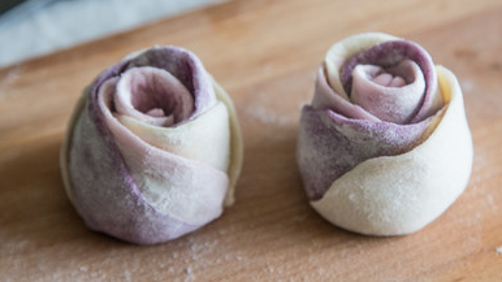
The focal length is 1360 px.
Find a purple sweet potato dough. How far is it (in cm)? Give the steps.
Pixel: (383, 137)
Opposite edges: (380, 35), (388, 235)
Span in pixels = sqrt((388 - 380)^2 + (235 - 35)^2) = 200 px
Real span: about 5.3 cm
Distance = focal length * real span / span in pixels = 1360 * 5.3 / 200 = 36.0 cm
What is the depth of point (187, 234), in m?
0.375
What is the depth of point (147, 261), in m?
0.370
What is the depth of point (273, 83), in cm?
41.3
